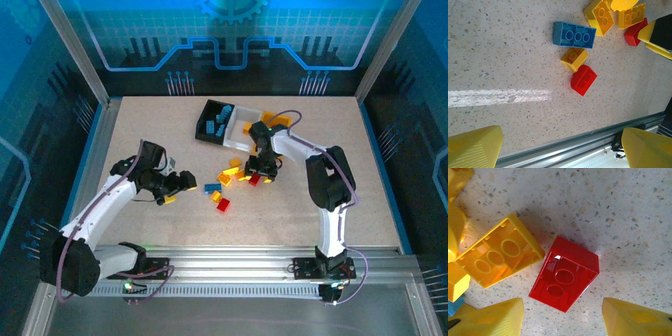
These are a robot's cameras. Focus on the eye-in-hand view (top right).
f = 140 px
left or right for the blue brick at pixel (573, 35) right
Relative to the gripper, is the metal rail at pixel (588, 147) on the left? no
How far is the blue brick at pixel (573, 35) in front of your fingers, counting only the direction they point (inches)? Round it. 5
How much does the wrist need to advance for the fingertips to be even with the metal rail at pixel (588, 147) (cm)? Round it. 19
